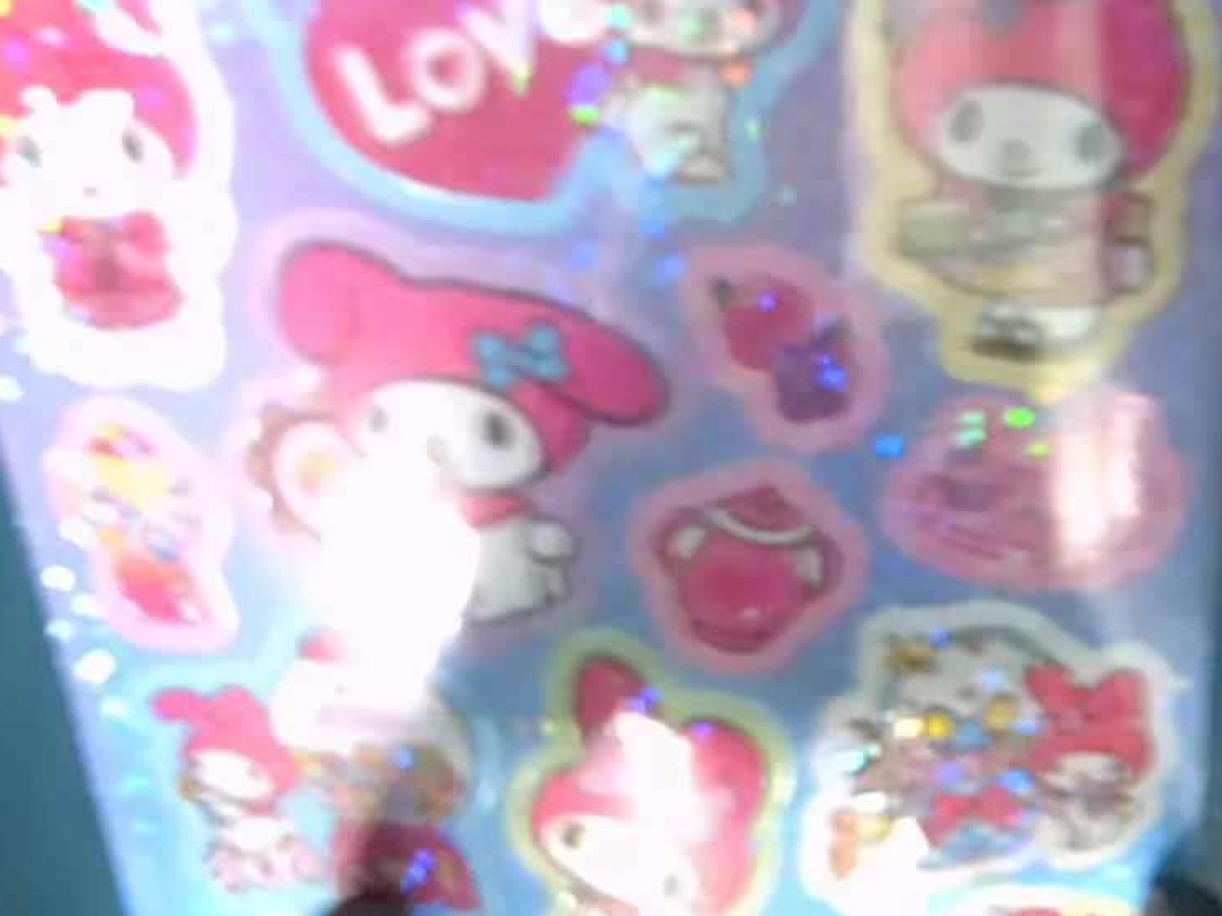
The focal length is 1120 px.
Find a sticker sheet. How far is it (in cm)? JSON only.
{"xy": [569, 136], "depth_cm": 6.9}
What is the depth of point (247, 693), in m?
0.085
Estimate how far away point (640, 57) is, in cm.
6.8
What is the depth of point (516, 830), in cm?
8.8
